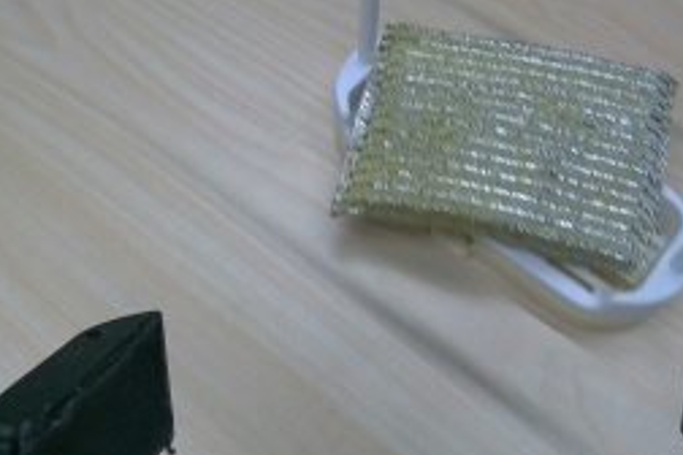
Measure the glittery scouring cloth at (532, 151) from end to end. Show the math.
True size ≈ 12.3 cm
Edge pixels: (358, 110), (661, 183)
Size in the image = sqrt((661 - 358)^2 + (183 - 110)^2) = 312 px
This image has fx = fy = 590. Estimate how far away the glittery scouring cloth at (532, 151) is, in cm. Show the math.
Distance = focal length * true size / size in the image = 590 * 12.3 / 312 = 23.3 cm
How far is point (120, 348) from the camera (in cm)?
8.0
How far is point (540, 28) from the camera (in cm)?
31.1
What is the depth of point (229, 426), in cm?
21.9
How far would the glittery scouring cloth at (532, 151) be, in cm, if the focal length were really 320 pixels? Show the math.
Distance = focal length * true size / size in the image = 320 * 12.3 / 312 = 12.6 cm
